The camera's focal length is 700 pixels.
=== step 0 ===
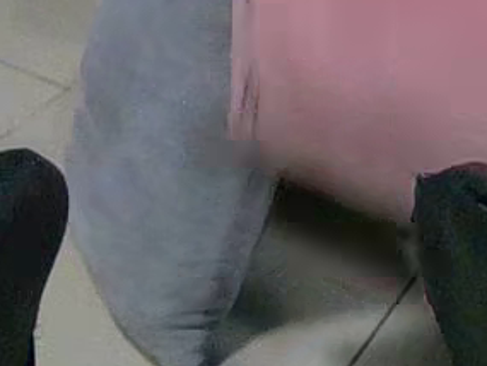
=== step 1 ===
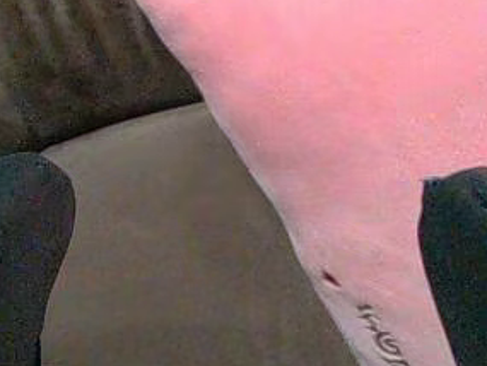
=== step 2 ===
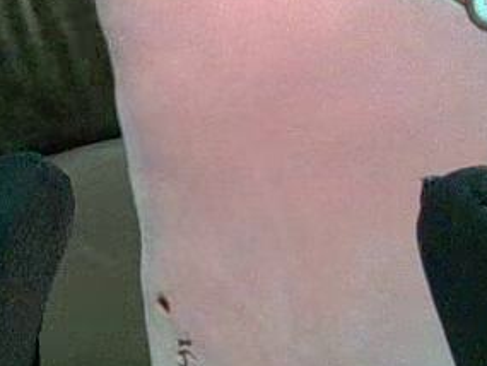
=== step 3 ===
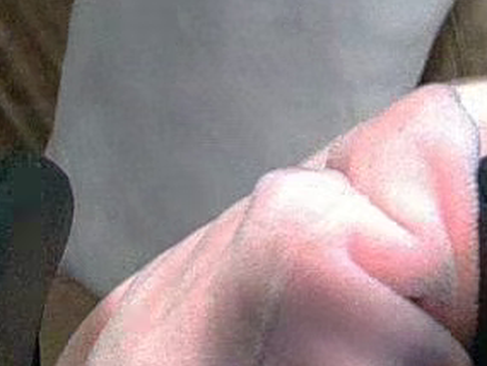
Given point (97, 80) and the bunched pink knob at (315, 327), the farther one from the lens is point (97, 80).
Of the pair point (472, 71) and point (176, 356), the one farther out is point (472, 71).
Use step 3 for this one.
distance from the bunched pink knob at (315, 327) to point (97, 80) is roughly 0.360 metres
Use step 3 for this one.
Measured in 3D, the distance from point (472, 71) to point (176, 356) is 0.470 metres.
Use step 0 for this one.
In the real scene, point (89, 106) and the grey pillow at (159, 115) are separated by 0.097 metres, point to point.
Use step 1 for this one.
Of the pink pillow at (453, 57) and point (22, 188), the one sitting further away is the pink pillow at (453, 57).
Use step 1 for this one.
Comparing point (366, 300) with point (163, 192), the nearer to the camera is point (366, 300).
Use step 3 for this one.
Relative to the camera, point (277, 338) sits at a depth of 0.081 metres.
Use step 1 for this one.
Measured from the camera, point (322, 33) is 0.288 metres away.
